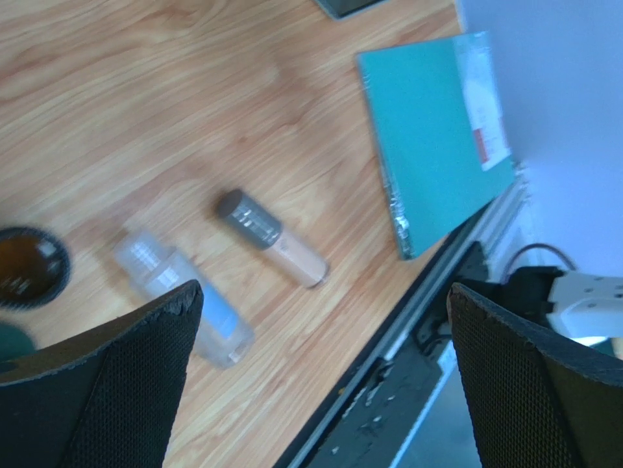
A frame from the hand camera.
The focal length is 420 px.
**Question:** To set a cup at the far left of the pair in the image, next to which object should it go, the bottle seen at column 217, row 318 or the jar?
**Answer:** the jar

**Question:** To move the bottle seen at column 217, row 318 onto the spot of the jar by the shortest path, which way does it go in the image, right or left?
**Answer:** left

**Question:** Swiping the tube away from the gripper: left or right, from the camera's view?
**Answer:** left

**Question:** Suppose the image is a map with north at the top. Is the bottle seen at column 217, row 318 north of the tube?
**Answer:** no

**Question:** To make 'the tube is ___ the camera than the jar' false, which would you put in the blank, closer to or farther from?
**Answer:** closer to

